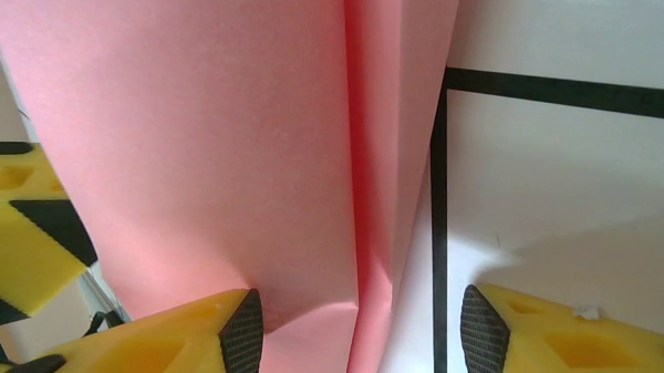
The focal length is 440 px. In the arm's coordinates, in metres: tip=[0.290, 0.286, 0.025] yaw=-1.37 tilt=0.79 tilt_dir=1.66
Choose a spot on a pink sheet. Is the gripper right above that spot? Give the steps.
Pink sheet: at (227, 81)
Where the gripper would land: (381, 295)
Error right in the picture ~ -0.011 m
Error up in the picture ~ 0.051 m
Picture right, in the arm's axes = (cos(yaw), sin(yaw)) = (cos(-1.37), sin(-1.37)) = (0.199, -0.980)
Picture up, in the arm's axes = (-sin(yaw), cos(yaw)) = (0.980, 0.199)
Move = error right * picture right + error up * picture up = -0.011 * (0.199, -0.980) + 0.051 * (0.980, 0.199) = (0.048, 0.021) m
Goal = tip + move = (0.290, 0.286) + (0.048, 0.021) = (0.338, 0.307) m
Distance to move = sqrt(0.048**2 + 0.021**2) = 0.052 m
Lined up (within 0.02 m)? 0.052 >= 0.02, so no
